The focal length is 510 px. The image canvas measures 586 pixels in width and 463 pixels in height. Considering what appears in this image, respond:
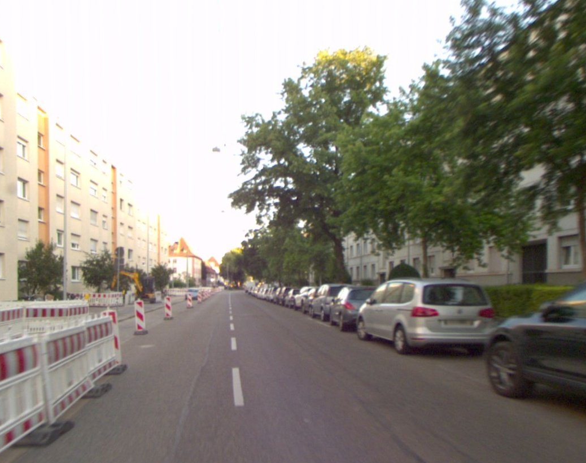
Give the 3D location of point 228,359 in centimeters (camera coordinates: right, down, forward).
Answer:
(-151, 290, 1130)

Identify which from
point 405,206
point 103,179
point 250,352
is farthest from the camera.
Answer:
point 103,179

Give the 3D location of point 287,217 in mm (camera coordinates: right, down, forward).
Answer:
(-797, -1001, 40608)

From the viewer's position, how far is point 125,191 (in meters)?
58.6

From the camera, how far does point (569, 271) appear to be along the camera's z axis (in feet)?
91.0

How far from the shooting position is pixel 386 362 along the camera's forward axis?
11.0 meters

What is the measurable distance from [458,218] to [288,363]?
1534 centimetres

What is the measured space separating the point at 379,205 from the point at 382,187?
816 millimetres

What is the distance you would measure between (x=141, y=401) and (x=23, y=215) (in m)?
30.4

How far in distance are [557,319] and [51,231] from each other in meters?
37.8

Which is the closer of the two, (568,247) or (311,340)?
(311,340)

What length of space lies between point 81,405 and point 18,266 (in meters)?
23.5

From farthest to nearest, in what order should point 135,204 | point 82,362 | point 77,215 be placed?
point 135,204
point 77,215
point 82,362

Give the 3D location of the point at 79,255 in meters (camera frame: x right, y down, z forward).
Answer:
(-18.78, 2.06, 42.85)

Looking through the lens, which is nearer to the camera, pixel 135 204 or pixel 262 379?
pixel 262 379

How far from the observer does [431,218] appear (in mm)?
21022

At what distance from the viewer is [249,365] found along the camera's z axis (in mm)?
10280

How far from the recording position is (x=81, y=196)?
43826mm

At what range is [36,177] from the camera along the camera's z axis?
35.1m

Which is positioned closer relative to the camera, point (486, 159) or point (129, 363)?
point (129, 363)

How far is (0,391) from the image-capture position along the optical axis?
14.3 ft

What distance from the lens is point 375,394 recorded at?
24.6 ft

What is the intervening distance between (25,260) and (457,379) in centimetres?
3156
